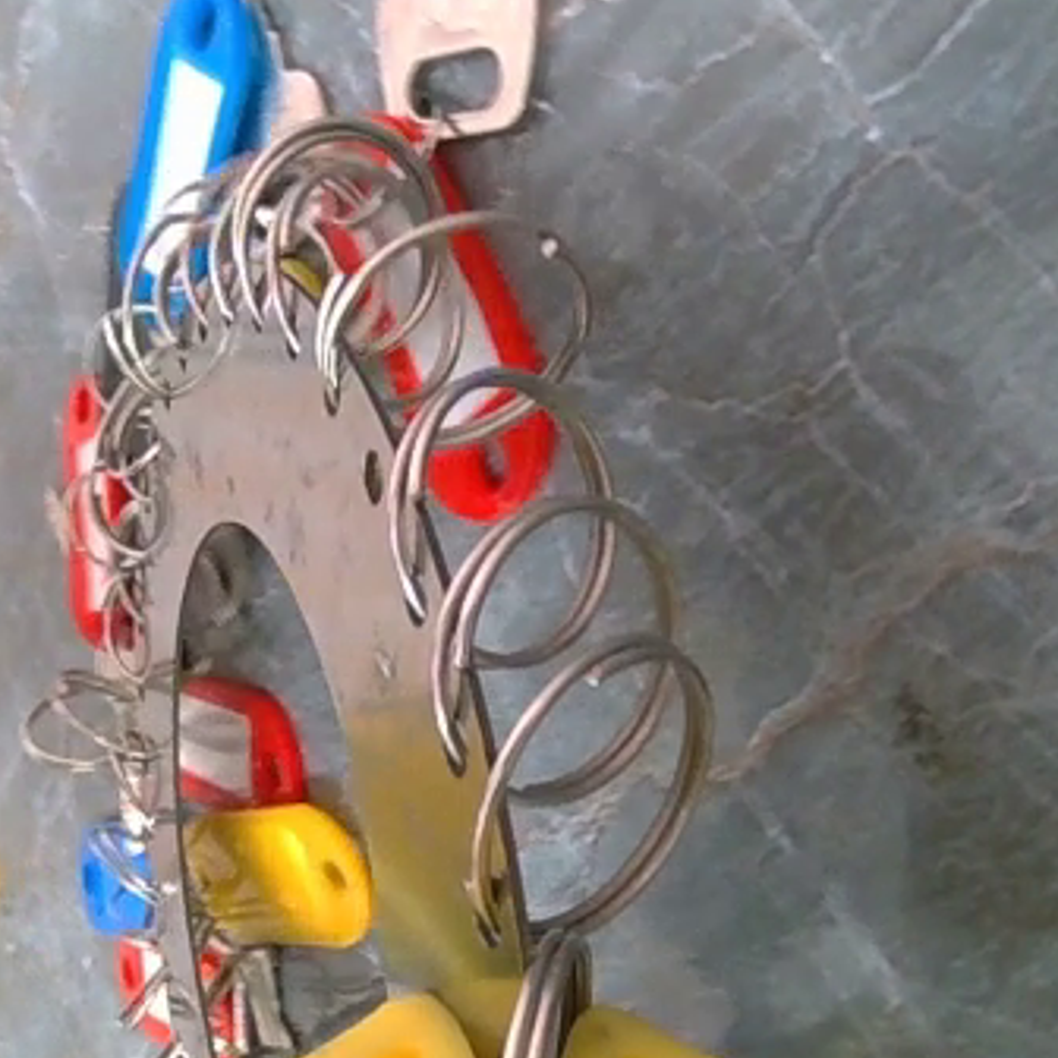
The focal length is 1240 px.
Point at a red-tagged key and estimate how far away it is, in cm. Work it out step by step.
Location: (240, 738)
Opposite edges: (240, 681), (240, 807)
Apparent size = 807 - 681 = 126 px
True size ≈ 1.9 cm
Distance from the camera = focal length × true size / apparent size = 1240 × 1.9 / 126 = 18.7 cm
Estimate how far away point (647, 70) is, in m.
0.111
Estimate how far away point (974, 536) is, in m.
0.095
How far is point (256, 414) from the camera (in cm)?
12.1
